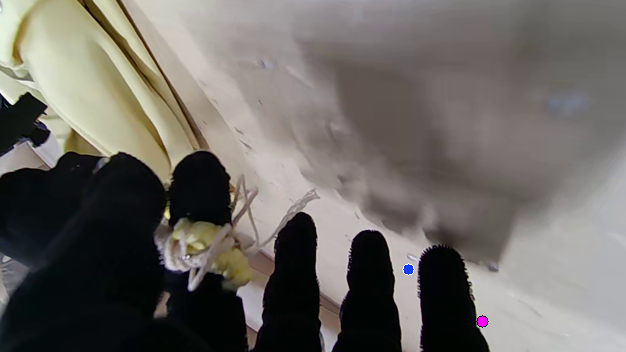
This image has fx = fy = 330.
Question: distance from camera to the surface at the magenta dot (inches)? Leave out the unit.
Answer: 7.3

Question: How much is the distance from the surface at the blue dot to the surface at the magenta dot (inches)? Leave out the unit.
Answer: 1.8

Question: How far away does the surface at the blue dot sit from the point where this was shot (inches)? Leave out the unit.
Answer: 7.7

